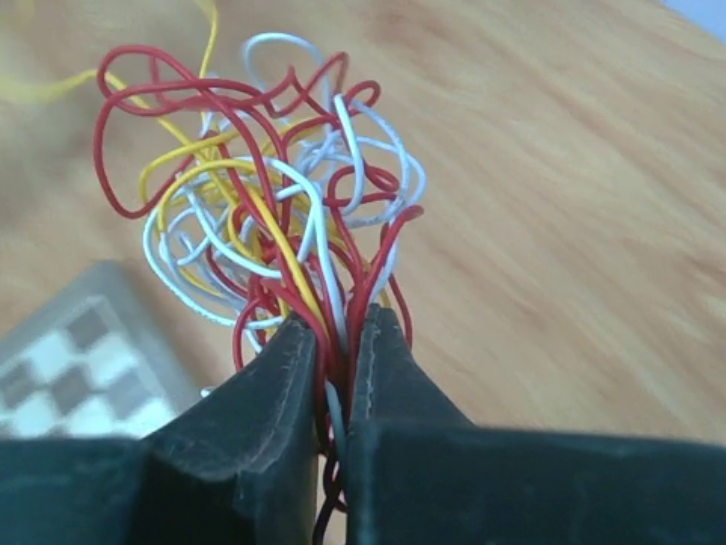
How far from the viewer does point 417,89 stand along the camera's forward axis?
0.503 meters

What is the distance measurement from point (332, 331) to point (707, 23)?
47.6 centimetres

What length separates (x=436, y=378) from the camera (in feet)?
1.394

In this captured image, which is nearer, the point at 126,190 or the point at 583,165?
the point at 583,165

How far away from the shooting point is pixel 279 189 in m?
0.154

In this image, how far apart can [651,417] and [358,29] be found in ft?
1.206

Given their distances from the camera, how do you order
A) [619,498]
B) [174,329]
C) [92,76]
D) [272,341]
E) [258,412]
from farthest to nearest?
[92,76]
[174,329]
[272,341]
[258,412]
[619,498]

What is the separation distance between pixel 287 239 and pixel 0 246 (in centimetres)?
46.6

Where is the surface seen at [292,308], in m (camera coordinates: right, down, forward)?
(-0.015, 0.008, 0.138)

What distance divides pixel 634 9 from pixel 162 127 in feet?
1.277

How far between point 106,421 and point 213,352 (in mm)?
82

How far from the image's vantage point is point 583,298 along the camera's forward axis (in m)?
0.426

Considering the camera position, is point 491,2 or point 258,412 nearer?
point 258,412

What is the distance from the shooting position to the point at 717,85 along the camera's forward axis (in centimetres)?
46.0

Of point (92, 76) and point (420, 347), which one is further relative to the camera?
point (92, 76)

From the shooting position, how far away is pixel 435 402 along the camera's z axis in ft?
0.300

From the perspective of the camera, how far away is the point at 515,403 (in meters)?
0.411

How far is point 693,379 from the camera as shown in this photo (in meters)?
0.398

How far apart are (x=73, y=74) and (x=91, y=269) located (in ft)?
0.692

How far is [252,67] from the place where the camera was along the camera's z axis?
1.722 feet

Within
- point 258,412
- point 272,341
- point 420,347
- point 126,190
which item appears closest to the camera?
point 258,412

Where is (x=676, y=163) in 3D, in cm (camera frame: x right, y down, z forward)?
(21.8, -7.6, 44.6)

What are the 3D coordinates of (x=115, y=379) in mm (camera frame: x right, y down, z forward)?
(-166, 71, 435)
